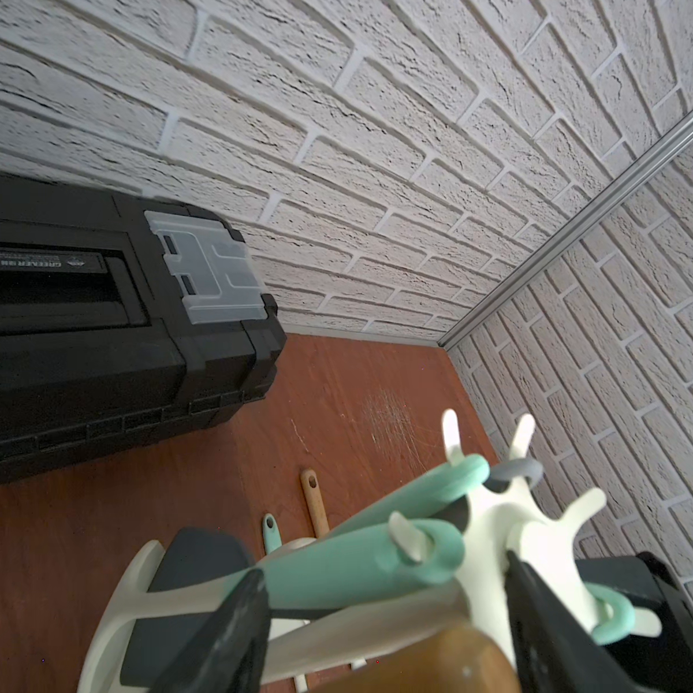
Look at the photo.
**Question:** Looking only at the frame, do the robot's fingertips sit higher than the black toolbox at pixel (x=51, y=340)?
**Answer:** No

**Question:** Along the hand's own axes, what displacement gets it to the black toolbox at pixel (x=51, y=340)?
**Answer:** Left by 24.1 centimeters, down by 2.6 centimeters and forward by 19.0 centimeters

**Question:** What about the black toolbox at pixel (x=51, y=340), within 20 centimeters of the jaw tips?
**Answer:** No

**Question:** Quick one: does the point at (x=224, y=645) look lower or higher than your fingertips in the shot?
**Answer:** Lower

